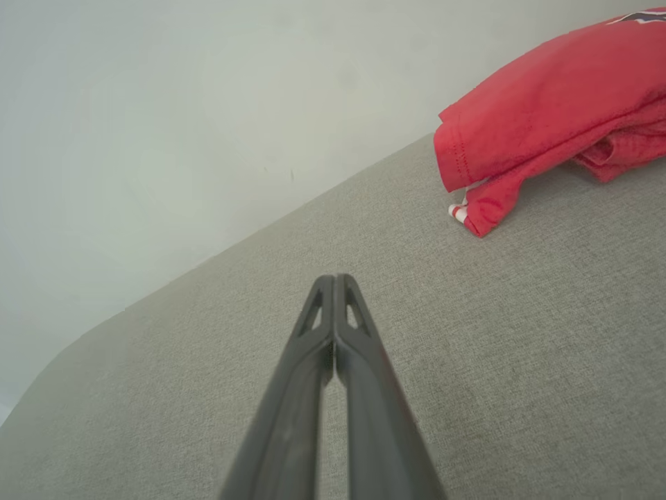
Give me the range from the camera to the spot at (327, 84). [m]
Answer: 0.553m
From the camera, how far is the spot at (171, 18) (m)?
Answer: 0.506m
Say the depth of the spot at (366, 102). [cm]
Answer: 56.7cm
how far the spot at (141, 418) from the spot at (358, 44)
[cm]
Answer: 55.1cm
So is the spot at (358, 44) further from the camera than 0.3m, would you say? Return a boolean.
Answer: true
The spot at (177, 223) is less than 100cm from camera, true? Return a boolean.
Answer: true
